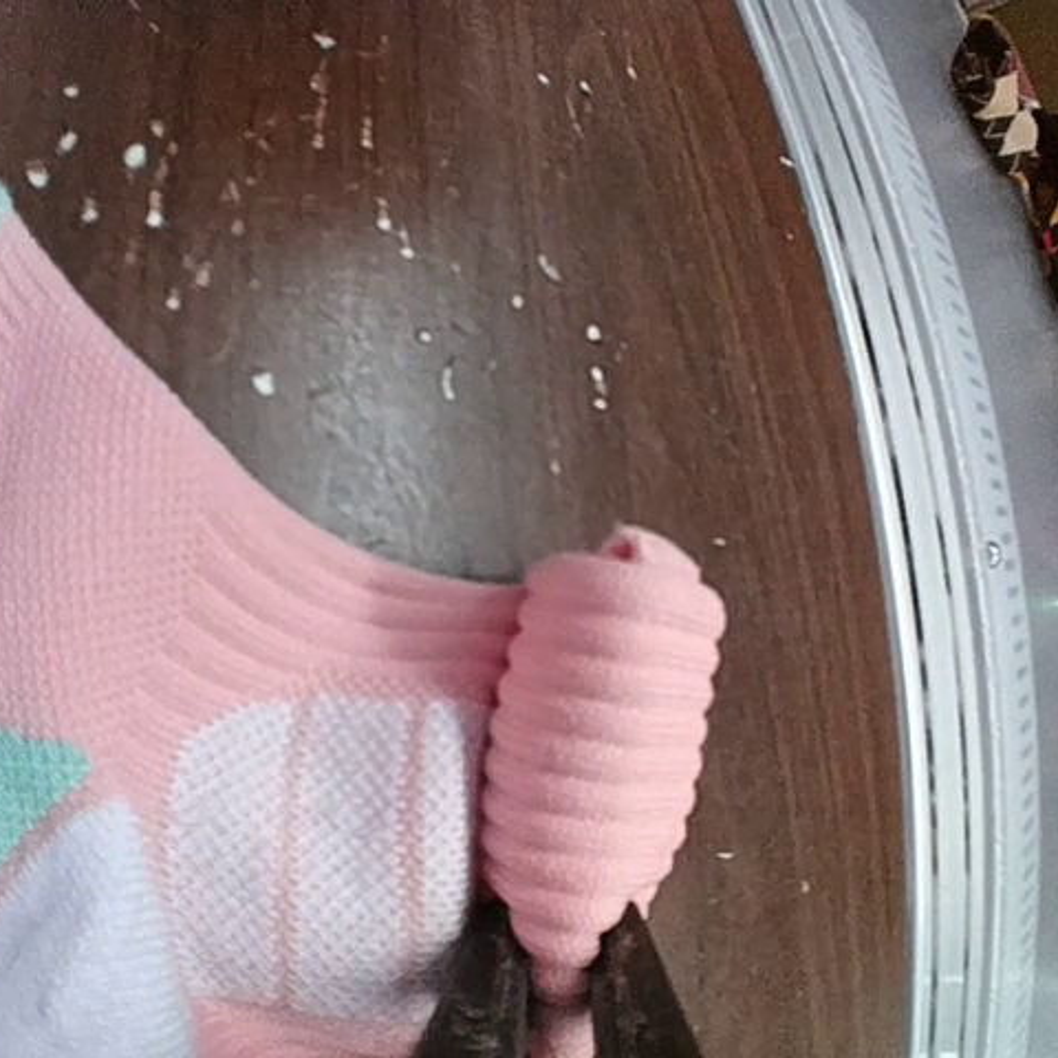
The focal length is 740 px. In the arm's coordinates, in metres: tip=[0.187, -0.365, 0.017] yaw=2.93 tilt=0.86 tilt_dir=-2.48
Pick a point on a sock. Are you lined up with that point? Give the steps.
Sock: pixel (157, 737)
Spot straight below the gripper: (493, 907)
Offset right in the image ≈ -0.052 m
Offset up in the image ≈ 0.028 m
Image right, in the arm's axes = (cos(yaw), sin(yaw)) = (cos(2.93), sin(2.93)) = (-0.978, 0.210)
Image up, in the arm's axes = (-sin(yaw), cos(yaw)) = (-0.210, -0.978)
Move = offset right × image right + offset up × image up = -0.052 × (-0.978, 0.210) + 0.028 × (-0.210, -0.978) = (0.045, -0.038) m
Goal = tip + move = (0.187, -0.365) + (0.045, -0.038) = (0.232, -0.403) m
Distance to move = √(0.045² + (-0.038)²) = 0.059 m
Lined up (within 0.02 m)? 0.059 ≥ 0.02, so no
